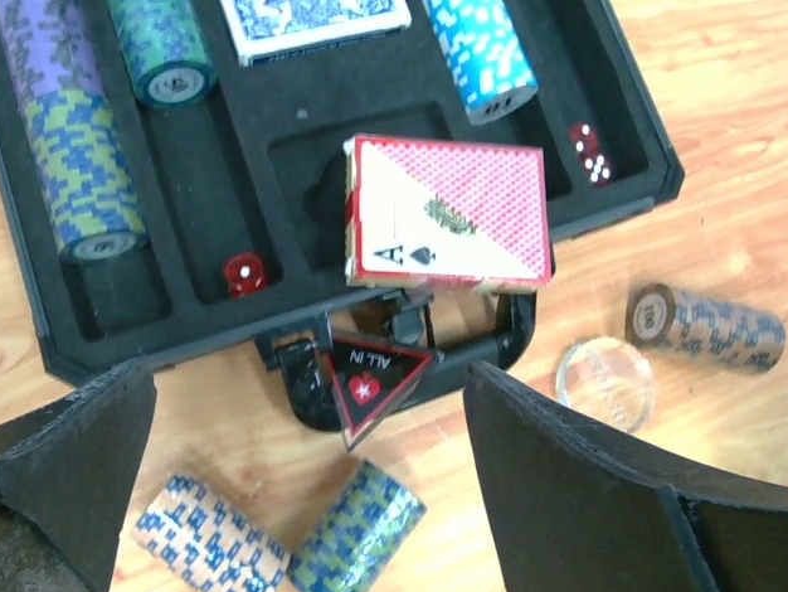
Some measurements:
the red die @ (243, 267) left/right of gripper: Left
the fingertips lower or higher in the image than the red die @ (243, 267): Lower
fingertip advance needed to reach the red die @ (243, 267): 93 millimetres
